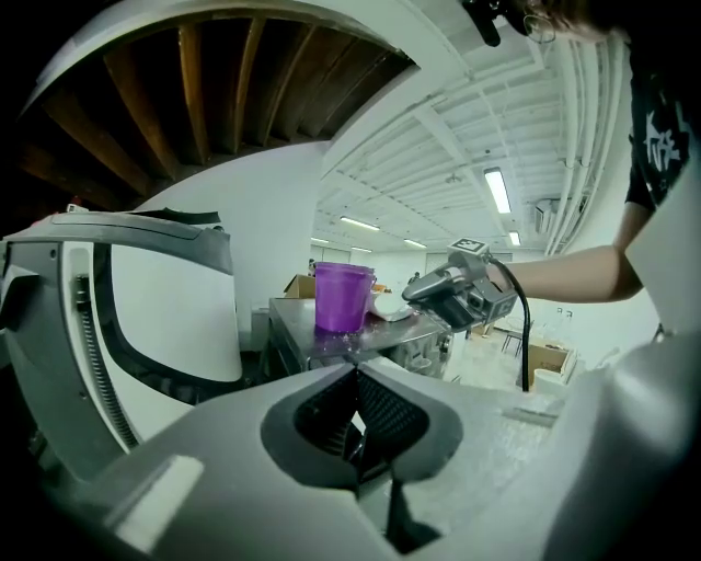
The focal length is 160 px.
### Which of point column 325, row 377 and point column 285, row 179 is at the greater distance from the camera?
Point column 285, row 179

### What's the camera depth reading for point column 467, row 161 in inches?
56.5 inches

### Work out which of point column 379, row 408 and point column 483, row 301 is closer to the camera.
Point column 379, row 408

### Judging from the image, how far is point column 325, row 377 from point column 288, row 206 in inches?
69.7 inches

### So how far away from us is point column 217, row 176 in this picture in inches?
40.8 inches

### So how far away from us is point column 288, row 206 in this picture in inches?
60.3 inches

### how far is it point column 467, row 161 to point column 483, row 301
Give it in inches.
87.0 inches

